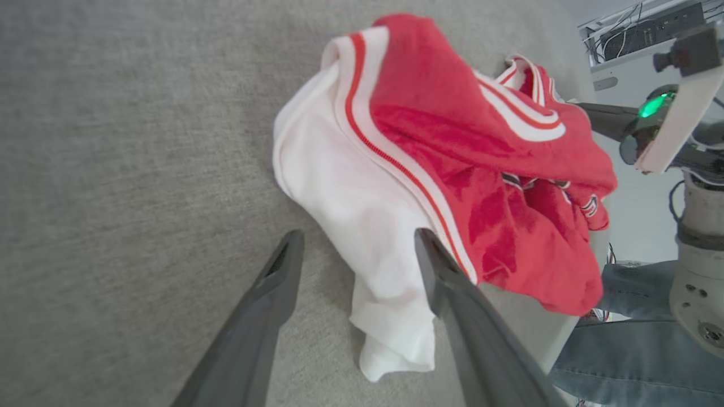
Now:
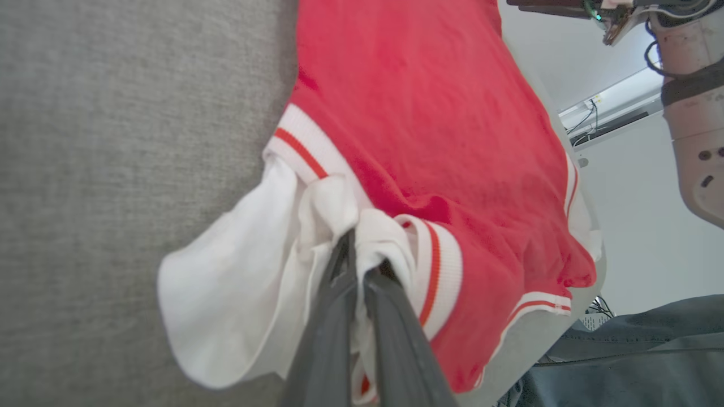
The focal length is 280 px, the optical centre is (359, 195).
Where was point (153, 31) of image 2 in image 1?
out of view
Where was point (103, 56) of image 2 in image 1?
out of view
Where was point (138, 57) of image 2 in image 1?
out of view
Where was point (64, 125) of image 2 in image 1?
out of view
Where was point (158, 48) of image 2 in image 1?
out of view
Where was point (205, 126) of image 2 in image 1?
out of view
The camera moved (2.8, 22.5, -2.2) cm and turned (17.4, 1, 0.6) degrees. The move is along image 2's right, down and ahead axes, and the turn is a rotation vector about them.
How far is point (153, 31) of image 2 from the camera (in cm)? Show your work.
Match in image 1: out of view, so can't triangulate
Depth ~ 8.6 cm
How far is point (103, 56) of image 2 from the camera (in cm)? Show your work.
Match in image 1: out of view, so can't triangulate
Depth ~ 7.6 cm
